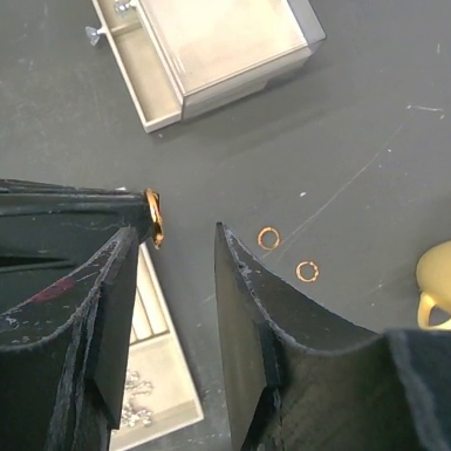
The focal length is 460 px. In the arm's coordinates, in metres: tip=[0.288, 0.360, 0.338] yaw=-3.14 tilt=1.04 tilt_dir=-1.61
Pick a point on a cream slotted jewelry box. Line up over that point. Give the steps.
Cream slotted jewelry box: pixel (206, 16)
Going straight down, the gripper lands at: (155, 244)
Offset right in the image ≈ 0.045 m
Offset up in the image ≈ 0.222 m
Image right, in the arm's axes = (cos(yaw), sin(yaw)) = (cos(-3.14), sin(-3.14)) = (-1.000, -0.002)
Image up, in the arm's axes = (-sin(yaw), cos(yaw)) = (0.002, -1.000)
Move = offset right · image right + offset up · image up = 0.045 · (-1.000, -0.002) + 0.222 · (0.002, -1.000) = (-0.045, -0.222) m
New position = tip + move = (0.288, 0.360) + (-0.045, -0.222) = (0.243, 0.138) m
Length of the move = √((-0.045)² + (-0.222)²) = 0.227 m
Already lined up (within 0.02 m)? 0.227 ≥ 0.02, so no
